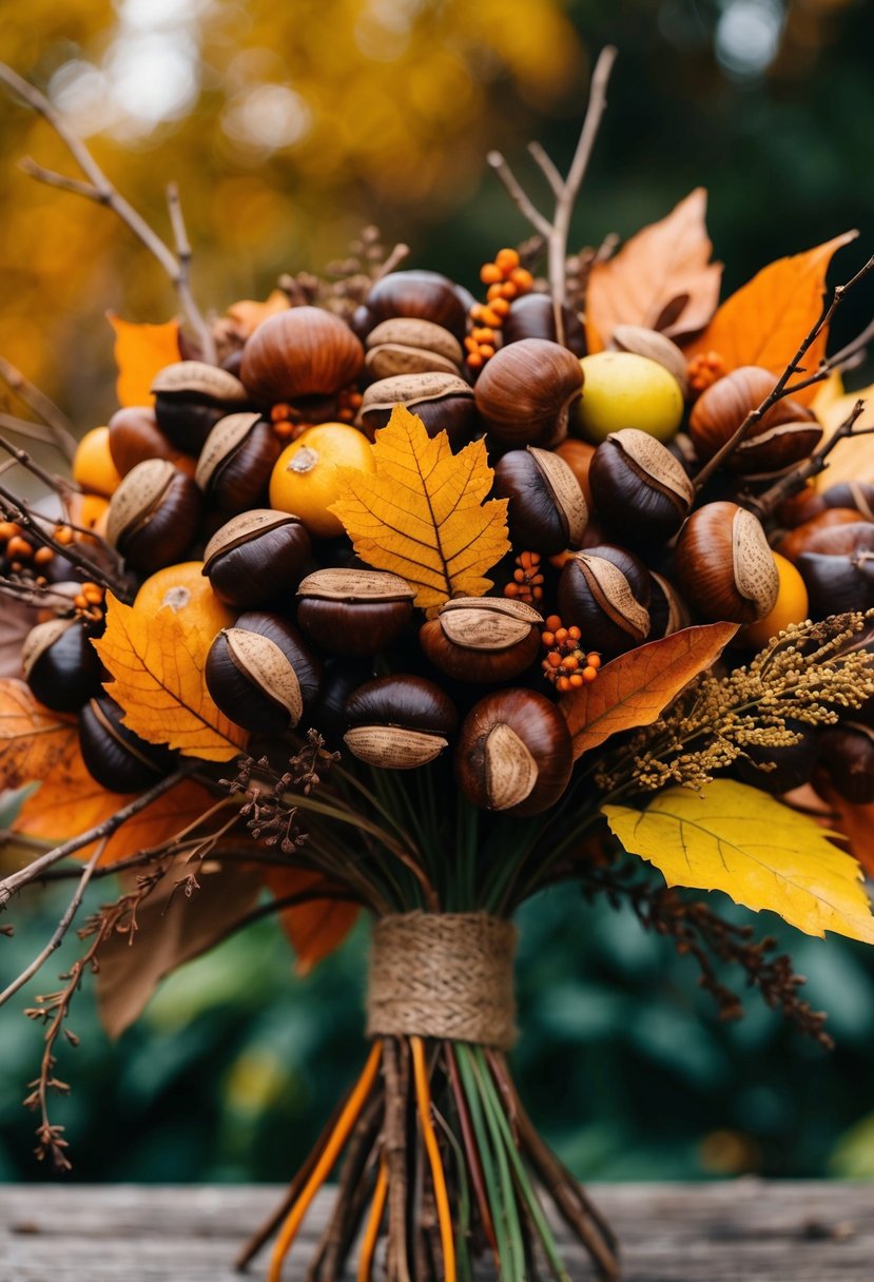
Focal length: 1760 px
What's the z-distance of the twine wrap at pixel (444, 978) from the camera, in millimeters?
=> 501
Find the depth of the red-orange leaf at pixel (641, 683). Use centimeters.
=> 44.7
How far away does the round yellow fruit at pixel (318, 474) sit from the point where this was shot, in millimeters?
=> 456
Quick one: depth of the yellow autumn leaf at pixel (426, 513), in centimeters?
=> 44.0
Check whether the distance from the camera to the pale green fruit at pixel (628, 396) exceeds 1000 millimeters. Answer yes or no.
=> No
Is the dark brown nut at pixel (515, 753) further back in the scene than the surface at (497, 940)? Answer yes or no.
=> No
